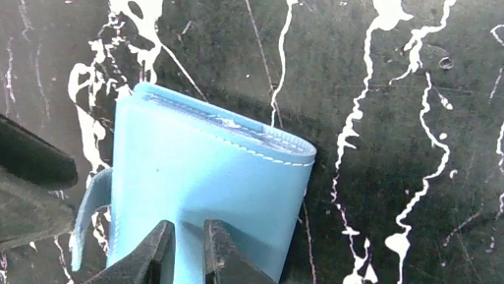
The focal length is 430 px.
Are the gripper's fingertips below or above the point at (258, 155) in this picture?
below
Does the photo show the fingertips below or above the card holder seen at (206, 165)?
below
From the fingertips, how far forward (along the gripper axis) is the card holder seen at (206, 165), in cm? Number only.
1.5
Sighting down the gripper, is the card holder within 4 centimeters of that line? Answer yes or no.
yes
